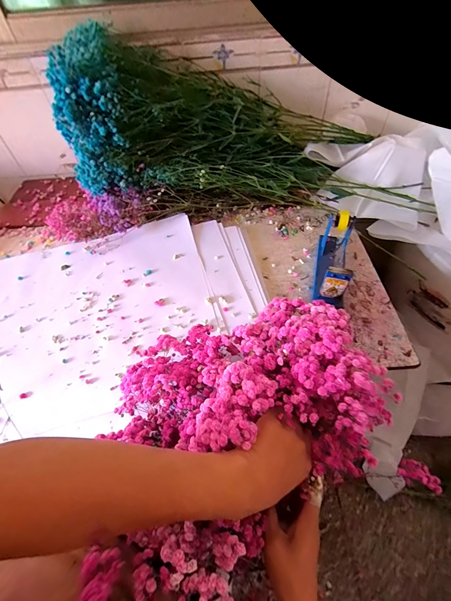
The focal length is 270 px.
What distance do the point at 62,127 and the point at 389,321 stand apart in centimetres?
82.2

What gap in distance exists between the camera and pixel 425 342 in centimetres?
90.3

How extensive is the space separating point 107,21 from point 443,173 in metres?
0.877

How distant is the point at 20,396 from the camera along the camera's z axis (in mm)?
481

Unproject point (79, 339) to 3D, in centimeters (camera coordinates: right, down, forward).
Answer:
(-28.8, 7.6, 53.9)

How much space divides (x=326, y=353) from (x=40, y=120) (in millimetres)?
1099

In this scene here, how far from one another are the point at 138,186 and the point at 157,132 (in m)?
0.133

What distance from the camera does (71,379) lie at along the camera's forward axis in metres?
0.491

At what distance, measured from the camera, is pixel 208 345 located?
41.6 centimetres

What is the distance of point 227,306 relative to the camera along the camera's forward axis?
0.562 m

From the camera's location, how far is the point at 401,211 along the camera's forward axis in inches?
28.44

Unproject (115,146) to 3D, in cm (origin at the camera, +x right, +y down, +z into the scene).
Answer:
(-26.1, -36.5, 64.7)

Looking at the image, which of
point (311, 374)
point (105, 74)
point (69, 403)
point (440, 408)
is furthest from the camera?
point (440, 408)

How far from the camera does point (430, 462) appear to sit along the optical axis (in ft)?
3.040

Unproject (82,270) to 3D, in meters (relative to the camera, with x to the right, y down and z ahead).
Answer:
(-0.341, -0.072, 0.653)

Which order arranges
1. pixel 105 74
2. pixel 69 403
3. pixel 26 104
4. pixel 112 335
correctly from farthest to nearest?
pixel 26 104, pixel 105 74, pixel 112 335, pixel 69 403

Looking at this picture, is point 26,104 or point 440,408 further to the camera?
point 440,408

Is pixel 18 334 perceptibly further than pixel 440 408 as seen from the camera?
No

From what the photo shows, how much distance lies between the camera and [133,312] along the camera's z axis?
56.7 centimetres

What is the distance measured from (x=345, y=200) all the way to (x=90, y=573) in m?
0.832

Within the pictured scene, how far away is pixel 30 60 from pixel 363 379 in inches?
43.13

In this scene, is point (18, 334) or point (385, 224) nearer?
point (18, 334)

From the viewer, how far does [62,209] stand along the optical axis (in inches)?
29.31
